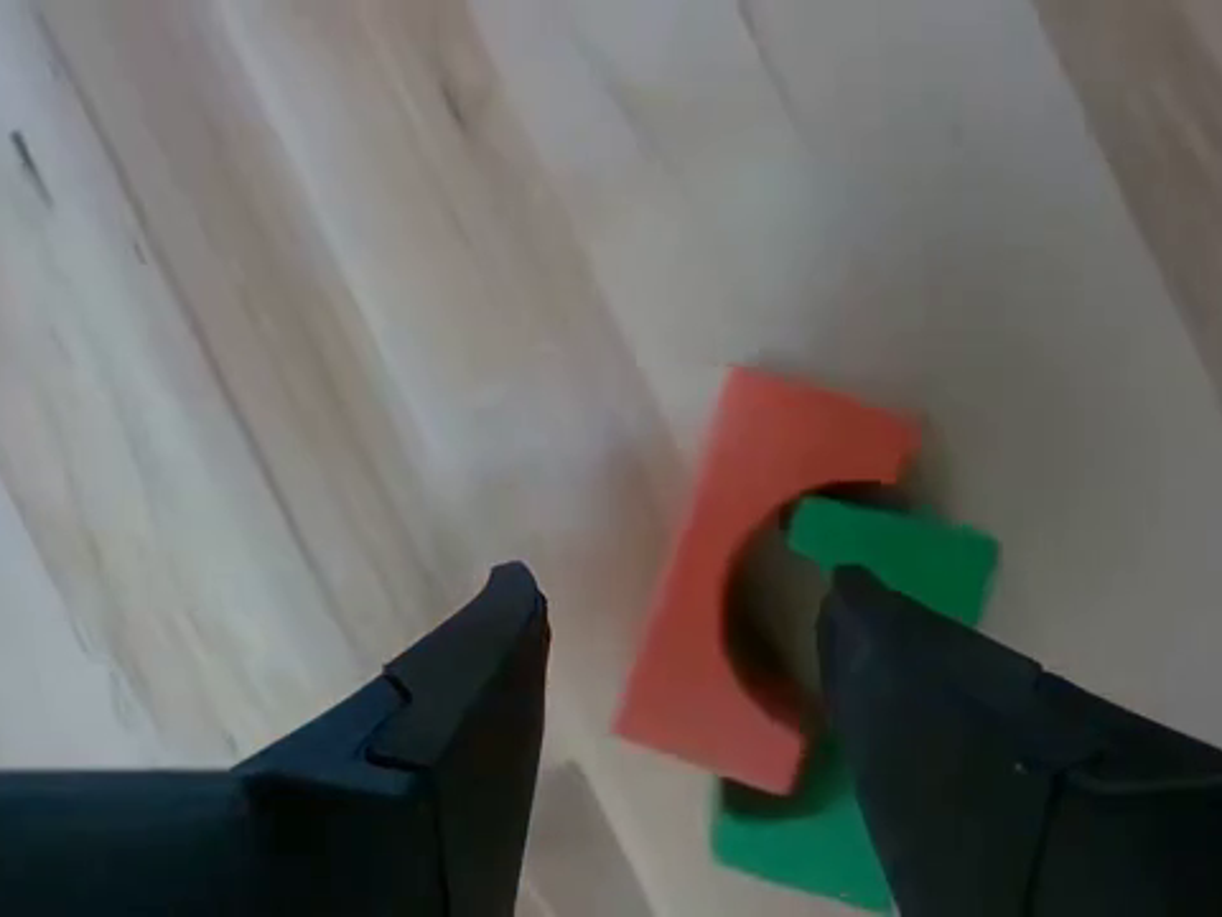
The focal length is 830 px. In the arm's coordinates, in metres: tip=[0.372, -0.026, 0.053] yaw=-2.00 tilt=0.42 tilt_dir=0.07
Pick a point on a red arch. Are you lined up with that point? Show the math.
Red arch: pixel (693, 597)
Where the gripper would land: (692, 594)
Offset right in the image ≈ 0.000 m
Offset up in the image ≈ -0.001 m
Image right, in the arm's axes = (cos(yaw), sin(yaw)) = (cos(-2.00), sin(-2.00)) = (-0.416, -0.909)
Image up, in the arm's axes = (-sin(yaw), cos(yaw)) = (0.909, -0.416)
Move = offset right × image right + offset up × image up = 0.000 × (-0.416, -0.909) + (-0.001) × (0.909, -0.416) = (-0.001, 0.000) m
Target = tip + move = (0.372, -0.026) + (-0.001, 0.000) = (0.371, -0.026) m
Distance to move = √((-0.001)² + 0.000²) = 0.001 m
Lined up (within 0.02 m)? 0.001 < 0.02, so yes
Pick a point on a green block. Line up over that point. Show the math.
Green block: pixel (922, 556)
Where the gripper would land: (692, 594)
Offset right in the image ≈ 0.033 m
Offset up in the image ≈ 0.006 m
Image right, in the arm's axes = (cos(yaw), sin(yaw)) = (cos(-2.00), sin(-2.00)) = (-0.416, -0.909)
Image up, in the arm's axes = (-sin(yaw), cos(yaw)) = (0.909, -0.416)
Move = offset right × image right + offset up × image up = 0.033 × (-0.416, -0.909) + 0.006 × (0.909, -0.416) = (-0.008, -0.032) m
Target = tip + move = (0.372, -0.026) + (-0.008, -0.032) = (0.364, -0.058) m
Distance to move = √((-0.008)² + (-0.032)²) = 0.033 m
Lined up to begin with (within 0.02 m)? 0.033 ≥ 0.02, so no
